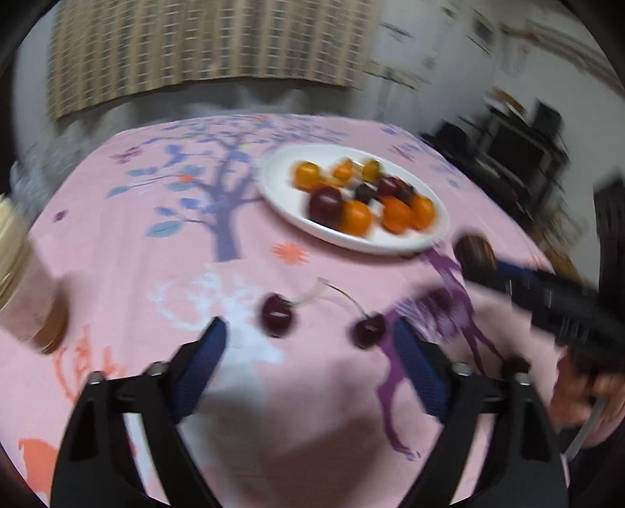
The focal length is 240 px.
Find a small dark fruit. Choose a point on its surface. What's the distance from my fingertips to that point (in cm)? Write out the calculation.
Where the fingertips would meet: pixel (308, 319), depth ≈ 13.1 cm
Small dark fruit: pixel (324, 205), depth ≈ 20.3 cm
Ahead = object depth - fingertip depth = 20.3 - 13.1 = 7.2 cm
Right of the fingertips ≈ 1.3 cm
Down from the fingertips ≈ -7.9 cm
Distance = √(ahead² + right² + down²) = √(7.2² + 1.3² + (-7.9)²) = 10.8 cm
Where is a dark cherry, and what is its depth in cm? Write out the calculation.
Position in the image: (276, 313)
Opposite edges: (267, 333), (284, 299)
Size in pixels = √((284 - 267)² + (333 - 299)²) = 38 px
Physical size ≈ 2.7 cm
Distance from the camera = focal length · physical size / size in pixels = 240 · 2.7 / 38 = 17.1 cm
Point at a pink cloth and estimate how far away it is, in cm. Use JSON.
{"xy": [159, 237], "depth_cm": 21.1}
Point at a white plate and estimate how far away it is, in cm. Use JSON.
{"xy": [274, 179], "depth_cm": 29.2}
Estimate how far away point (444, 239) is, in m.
0.29
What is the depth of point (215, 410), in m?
0.12
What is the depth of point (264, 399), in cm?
13.3
